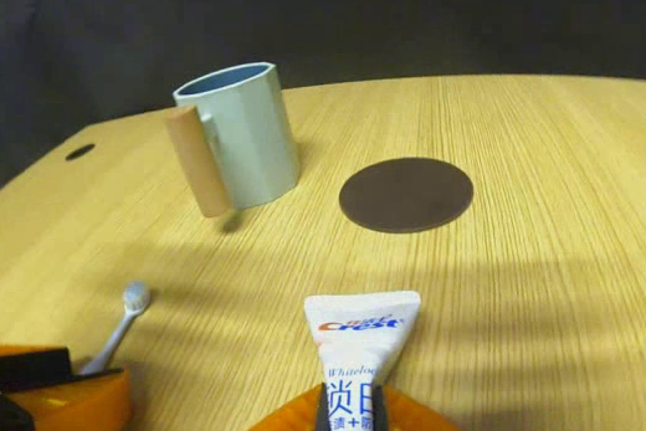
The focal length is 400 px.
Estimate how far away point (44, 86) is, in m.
0.566
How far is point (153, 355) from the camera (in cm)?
18.2
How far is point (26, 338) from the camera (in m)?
0.201
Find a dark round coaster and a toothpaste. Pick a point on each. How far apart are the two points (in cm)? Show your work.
Dark round coaster: at (406, 195), depth ~ 26.6 cm
Toothpaste: at (362, 322), depth ~ 16.2 cm
Difference in the image plane ~ 7.7 cm
Depth difference = 26.6 - 16.2 = 10.4 cm
Total distance = sqrt(difference in the image plane**2 + depth difference**2) = sqrt(7.7**2 + 10.4**2) = 12.9 cm
